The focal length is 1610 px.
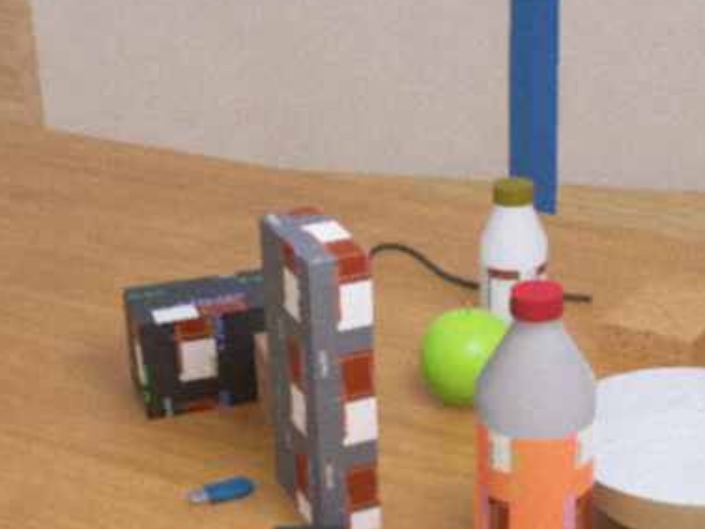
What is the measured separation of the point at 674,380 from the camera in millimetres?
1071

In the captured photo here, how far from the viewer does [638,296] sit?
125.6 centimetres

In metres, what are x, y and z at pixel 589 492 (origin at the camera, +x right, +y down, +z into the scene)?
(0.135, 0.130, 0.907)

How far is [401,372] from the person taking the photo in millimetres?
1207

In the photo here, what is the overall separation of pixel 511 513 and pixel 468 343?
0.779ft

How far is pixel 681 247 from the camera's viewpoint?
1.415 meters

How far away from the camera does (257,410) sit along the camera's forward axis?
1.161 meters

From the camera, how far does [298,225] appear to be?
977 mm

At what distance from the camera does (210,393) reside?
1.158 metres

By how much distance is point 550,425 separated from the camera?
87.1cm

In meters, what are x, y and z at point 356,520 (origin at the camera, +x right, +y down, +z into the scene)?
(0.002, 0.159, 0.996)

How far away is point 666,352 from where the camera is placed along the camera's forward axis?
3.913 feet

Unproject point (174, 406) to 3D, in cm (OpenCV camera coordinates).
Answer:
(-12.6, 10.1, 115.4)
